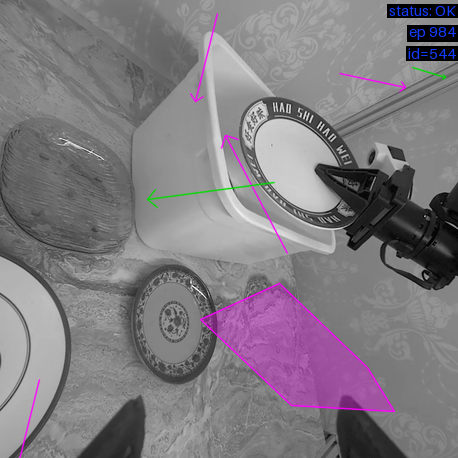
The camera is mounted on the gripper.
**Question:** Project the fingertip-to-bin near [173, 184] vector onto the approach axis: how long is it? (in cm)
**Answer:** Around 28.4 cm.

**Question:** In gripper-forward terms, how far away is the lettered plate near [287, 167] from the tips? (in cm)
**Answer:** Around 29.1 cm.

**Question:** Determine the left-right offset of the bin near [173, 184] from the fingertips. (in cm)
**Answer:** Left by 7.9 cm.

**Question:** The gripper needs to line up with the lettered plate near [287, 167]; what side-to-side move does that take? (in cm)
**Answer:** Right by 6.1 cm.

